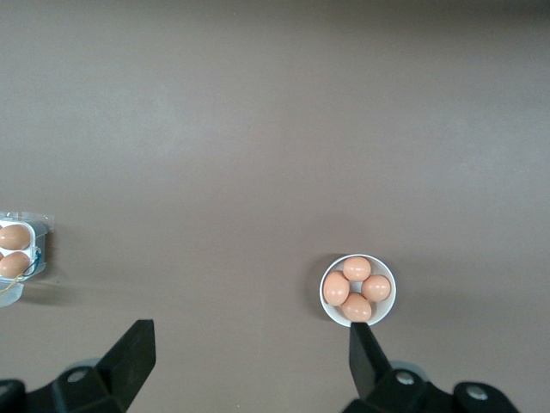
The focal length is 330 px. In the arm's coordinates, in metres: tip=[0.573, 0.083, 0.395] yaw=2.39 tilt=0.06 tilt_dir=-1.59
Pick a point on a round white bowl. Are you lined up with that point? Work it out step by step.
Round white bowl: at (330, 311)
Where the gripper would land: (277, 226)
Gap right in the image ≈ 0.083 m
Gap up in the image ≈ -0.132 m
Image right, in the arm's axes = (cos(yaw), sin(yaw)) = (cos(2.39), sin(2.39)) = (-0.731, 0.683)
Image up, in the arm's axes = (-sin(yaw), cos(yaw)) = (-0.683, -0.731)
Move = gap right * image right + gap up * image up = 0.083 * (-0.731, 0.683) + (-0.132) * (-0.683, -0.731) = (0.029, 0.153) m
Target = tip + move = (0.573, 0.083) + (0.029, 0.153) = (0.602, 0.236) m
Length of the move = sqrt(0.029^2 + 0.153^2) = 0.156 m
Lined up (within 0.02 m)? 0.156 >= 0.02, so no
